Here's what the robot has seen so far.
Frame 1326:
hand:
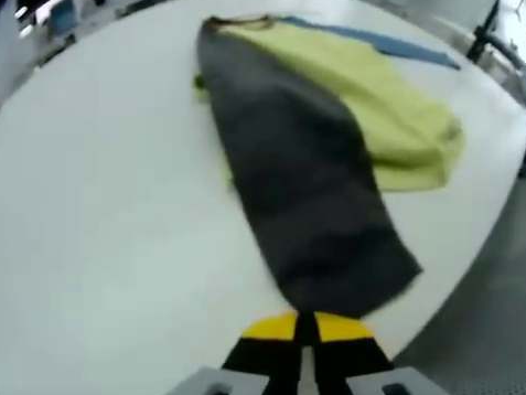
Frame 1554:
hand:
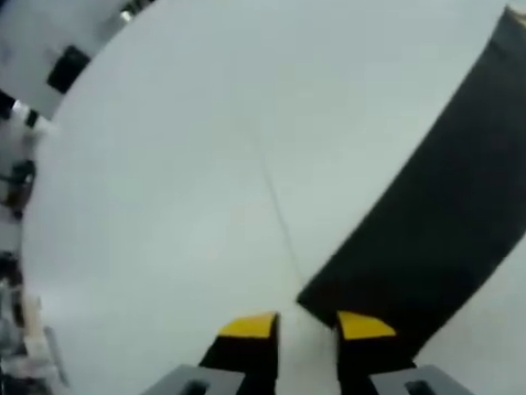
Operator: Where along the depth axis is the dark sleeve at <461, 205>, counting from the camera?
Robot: 0.112 m
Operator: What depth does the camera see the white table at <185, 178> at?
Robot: 0.204 m
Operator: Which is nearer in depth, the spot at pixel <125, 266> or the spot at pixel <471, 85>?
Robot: the spot at pixel <471, 85>
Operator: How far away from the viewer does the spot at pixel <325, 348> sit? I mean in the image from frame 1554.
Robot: 0.127 m
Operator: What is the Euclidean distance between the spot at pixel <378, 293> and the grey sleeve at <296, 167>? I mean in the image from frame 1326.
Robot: 0.098 m
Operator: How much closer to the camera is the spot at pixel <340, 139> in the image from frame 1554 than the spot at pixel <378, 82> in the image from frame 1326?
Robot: 0.064 m
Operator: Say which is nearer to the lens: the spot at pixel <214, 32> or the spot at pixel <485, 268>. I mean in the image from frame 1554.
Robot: the spot at pixel <485, 268>
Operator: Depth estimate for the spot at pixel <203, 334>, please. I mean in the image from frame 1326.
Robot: 0.114 m
